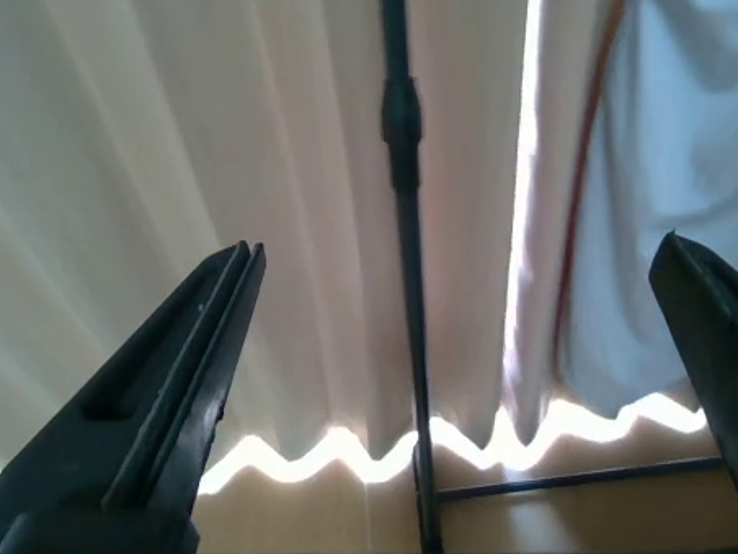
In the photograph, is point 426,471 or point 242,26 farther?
point 426,471

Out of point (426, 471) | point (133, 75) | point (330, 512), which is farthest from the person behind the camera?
point (330, 512)

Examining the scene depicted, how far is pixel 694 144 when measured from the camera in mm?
508

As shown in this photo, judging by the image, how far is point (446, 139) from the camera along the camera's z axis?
2.113ft

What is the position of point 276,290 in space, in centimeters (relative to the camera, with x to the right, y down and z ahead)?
(-13.1, 1.8, 78.2)

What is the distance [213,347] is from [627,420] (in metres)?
1.097

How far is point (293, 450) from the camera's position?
1052 mm

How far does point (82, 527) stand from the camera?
0.082 m

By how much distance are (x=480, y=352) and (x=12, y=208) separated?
67.1 centimetres

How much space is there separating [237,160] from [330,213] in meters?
0.125

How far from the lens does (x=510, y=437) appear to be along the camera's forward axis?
3.393ft

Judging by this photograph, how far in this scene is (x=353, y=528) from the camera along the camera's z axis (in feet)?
3.203

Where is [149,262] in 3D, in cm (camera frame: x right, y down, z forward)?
(-30.5, -2.1, 77.2)

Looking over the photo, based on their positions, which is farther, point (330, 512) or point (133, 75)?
point (330, 512)

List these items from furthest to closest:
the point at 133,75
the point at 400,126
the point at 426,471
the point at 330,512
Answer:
1. the point at 330,512
2. the point at 426,471
3. the point at 133,75
4. the point at 400,126

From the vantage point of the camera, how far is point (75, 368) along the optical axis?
90.0cm

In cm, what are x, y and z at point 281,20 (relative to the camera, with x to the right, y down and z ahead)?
(-8.5, -25.4, 53.5)

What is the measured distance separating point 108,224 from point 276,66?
319 mm

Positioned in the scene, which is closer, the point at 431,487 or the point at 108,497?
the point at 108,497

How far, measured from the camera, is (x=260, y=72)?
1.921ft

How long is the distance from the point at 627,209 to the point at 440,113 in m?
0.246

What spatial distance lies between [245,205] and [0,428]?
74.9 centimetres

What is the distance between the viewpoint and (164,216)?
69.5cm
